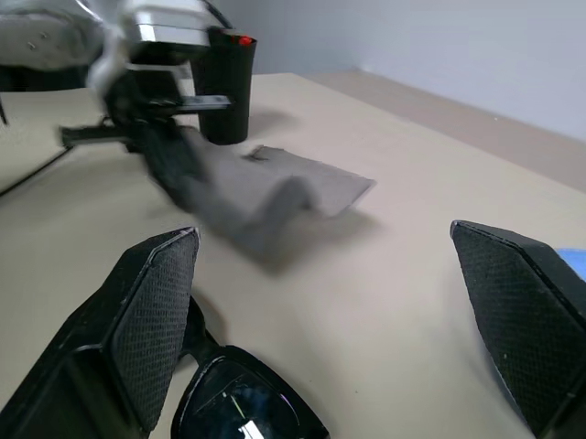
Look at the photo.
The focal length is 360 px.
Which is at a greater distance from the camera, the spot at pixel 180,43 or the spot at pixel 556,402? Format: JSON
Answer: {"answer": "spot at pixel 180,43"}
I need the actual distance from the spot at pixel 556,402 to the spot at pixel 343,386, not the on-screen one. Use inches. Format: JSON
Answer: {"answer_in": 5.7}
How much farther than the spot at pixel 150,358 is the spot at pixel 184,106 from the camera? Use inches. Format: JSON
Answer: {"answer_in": 7.1}
